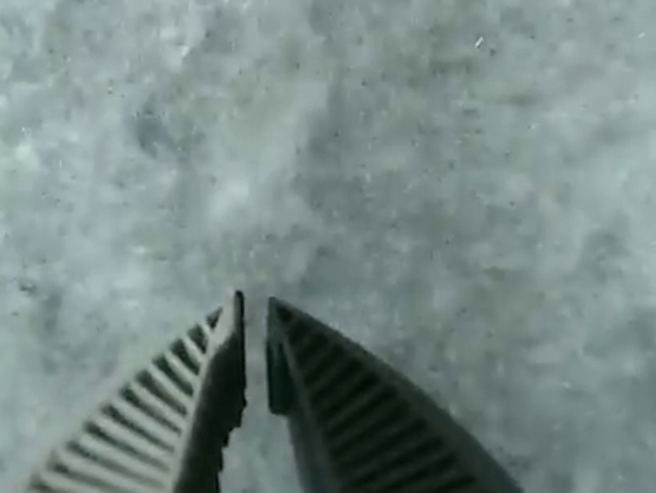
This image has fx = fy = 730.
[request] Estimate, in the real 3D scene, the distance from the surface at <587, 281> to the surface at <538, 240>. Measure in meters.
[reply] Approx. 0.012 m
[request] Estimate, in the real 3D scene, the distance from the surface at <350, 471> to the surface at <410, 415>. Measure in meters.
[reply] Approx. 0.013 m
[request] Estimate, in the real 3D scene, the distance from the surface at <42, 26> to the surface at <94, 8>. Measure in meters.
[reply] Approx. 0.011 m
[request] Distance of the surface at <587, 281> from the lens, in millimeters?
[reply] Approx. 143 mm
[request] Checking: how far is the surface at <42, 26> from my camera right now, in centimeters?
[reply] Approx. 15.5 cm
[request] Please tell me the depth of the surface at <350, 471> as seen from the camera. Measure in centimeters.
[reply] Approx. 9.2 cm
